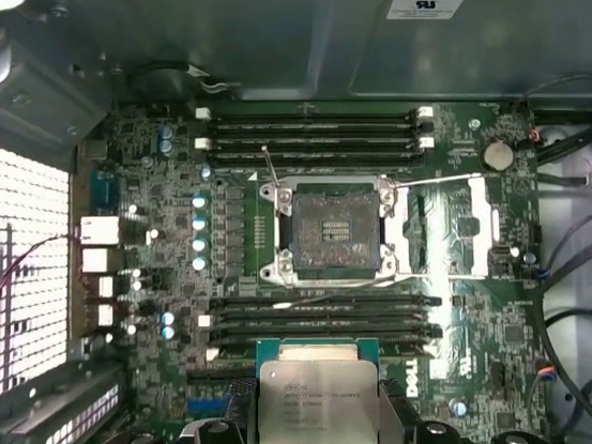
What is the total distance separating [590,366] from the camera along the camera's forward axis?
0.994 ft

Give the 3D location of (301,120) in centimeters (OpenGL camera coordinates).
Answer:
(0.4, 7.0, -29.3)

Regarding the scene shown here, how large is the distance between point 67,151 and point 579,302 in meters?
0.359

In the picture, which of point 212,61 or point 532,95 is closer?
point 212,61

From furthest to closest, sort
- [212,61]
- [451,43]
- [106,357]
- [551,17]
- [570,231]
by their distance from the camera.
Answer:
[570,231]
[106,357]
[212,61]
[451,43]
[551,17]

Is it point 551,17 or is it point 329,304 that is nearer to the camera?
point 551,17

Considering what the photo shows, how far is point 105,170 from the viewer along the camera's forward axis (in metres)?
0.287

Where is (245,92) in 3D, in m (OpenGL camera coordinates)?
(-0.034, 0.088, -0.291)

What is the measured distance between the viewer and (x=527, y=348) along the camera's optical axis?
0.951 feet

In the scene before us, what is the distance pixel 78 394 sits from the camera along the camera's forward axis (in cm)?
22.1

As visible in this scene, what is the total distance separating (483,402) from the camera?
286 mm

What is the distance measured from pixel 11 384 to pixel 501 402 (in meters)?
0.292

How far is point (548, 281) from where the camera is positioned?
0.269 metres

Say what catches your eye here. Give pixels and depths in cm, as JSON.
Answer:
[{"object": "cpu", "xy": [317, 408], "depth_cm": 15.0}]

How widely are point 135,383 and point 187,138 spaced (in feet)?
0.555

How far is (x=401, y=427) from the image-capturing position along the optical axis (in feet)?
0.380

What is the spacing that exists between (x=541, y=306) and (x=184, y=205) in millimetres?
250

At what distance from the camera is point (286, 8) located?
0.186 m
